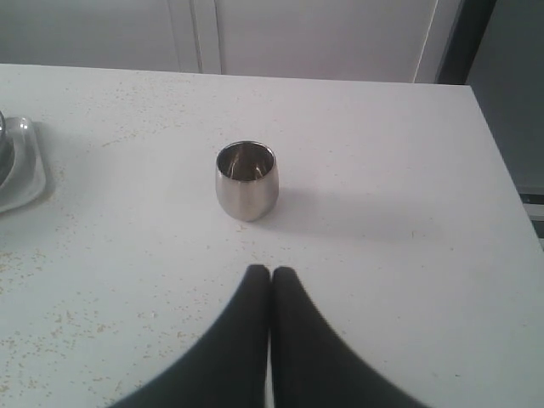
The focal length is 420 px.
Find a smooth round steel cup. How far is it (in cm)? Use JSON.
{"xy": [246, 167], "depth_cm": 50.4}
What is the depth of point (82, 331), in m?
0.413
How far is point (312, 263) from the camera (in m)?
0.461
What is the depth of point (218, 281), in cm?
44.8
